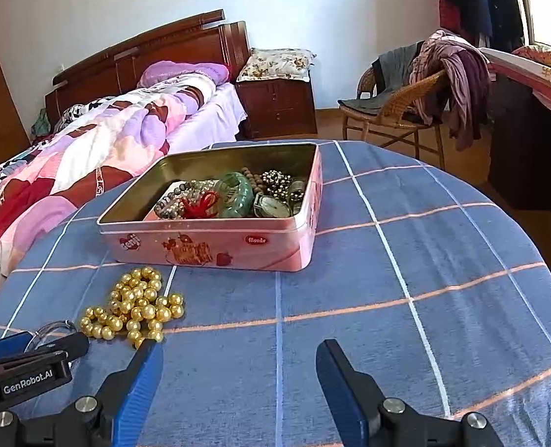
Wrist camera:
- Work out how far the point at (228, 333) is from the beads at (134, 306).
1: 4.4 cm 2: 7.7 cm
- 2: 7.7 cm
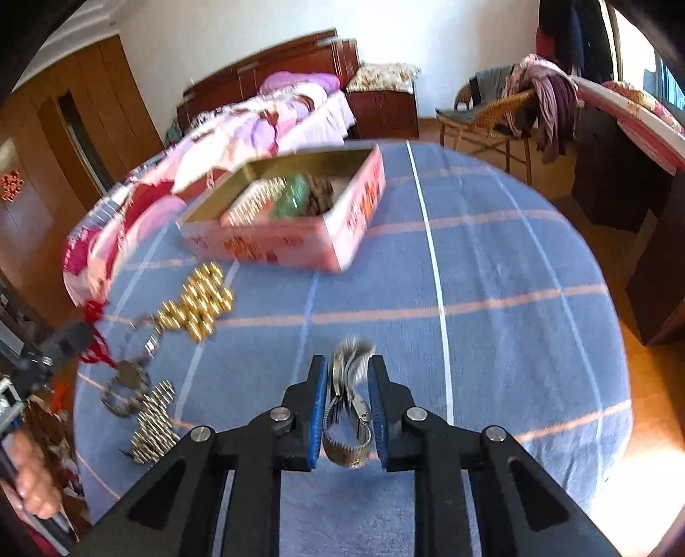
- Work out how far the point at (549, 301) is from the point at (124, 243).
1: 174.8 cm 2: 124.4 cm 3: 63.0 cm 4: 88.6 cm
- 4: 88.6 cm
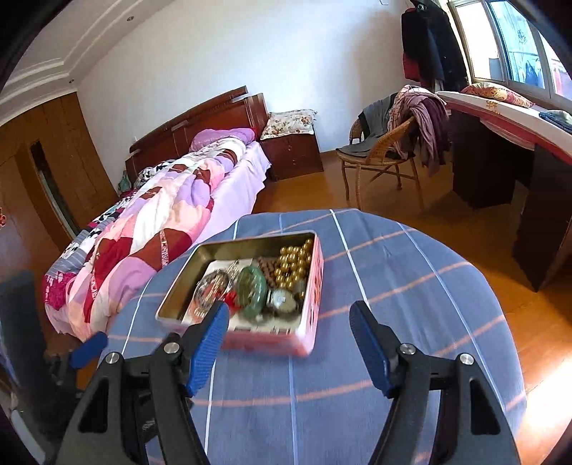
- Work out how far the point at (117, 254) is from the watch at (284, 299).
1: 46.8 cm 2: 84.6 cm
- 2: 84.6 cm
